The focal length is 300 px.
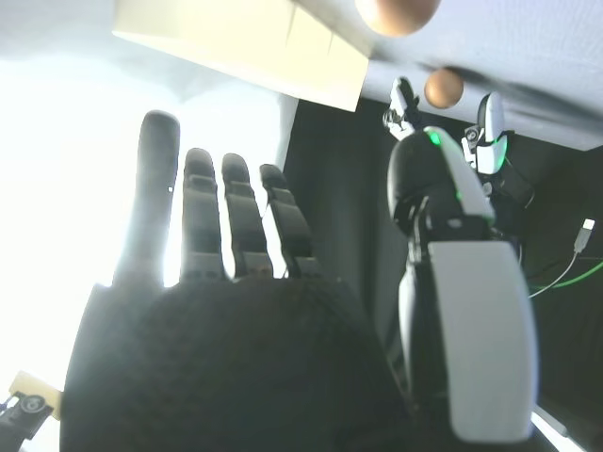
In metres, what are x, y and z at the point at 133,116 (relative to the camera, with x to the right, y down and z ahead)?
(-0.309, -0.230, 0.532)

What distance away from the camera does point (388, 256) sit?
35.92 inches

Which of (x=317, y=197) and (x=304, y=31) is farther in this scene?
(x=317, y=197)

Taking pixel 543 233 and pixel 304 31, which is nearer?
pixel 304 31

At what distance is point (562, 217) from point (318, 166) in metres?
0.65

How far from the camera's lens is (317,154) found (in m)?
0.92

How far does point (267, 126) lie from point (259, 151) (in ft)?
0.22

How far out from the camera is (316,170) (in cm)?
92.6

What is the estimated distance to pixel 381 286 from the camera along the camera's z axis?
0.94 meters

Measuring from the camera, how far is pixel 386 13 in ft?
0.46

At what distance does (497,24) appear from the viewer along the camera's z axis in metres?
0.20

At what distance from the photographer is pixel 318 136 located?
0.91m

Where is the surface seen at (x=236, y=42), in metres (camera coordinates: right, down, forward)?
(-0.058, -0.177, 0.259)

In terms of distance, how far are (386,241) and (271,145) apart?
17.25 inches

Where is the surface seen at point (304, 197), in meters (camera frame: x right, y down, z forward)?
(0.006, -0.143, 0.951)

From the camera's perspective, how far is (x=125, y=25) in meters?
0.26

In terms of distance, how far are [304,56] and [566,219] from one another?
757 mm

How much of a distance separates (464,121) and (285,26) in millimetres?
681

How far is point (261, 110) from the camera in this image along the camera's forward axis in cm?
75.7

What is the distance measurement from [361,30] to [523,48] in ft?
0.52
